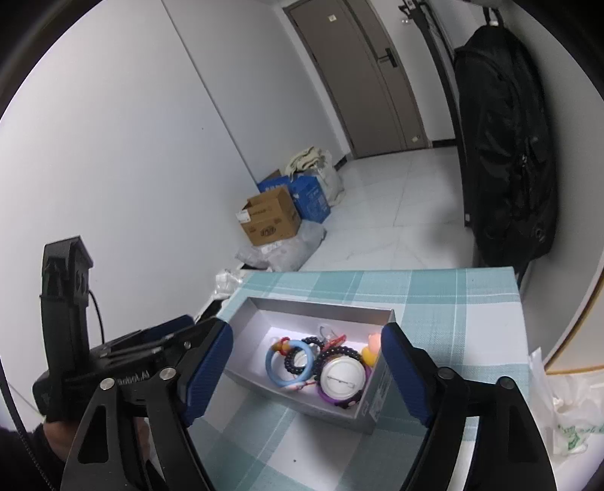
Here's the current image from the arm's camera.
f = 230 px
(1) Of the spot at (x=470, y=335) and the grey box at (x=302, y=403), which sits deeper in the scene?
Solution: spot at (x=470, y=335)
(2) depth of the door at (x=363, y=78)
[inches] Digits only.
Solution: 71.3
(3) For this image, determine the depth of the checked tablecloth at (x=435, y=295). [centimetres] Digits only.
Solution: 23.7
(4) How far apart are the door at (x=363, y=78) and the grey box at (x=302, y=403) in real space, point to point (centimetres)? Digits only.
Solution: 249.5
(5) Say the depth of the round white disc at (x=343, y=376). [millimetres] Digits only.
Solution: 184
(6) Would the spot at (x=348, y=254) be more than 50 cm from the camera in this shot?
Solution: Yes.
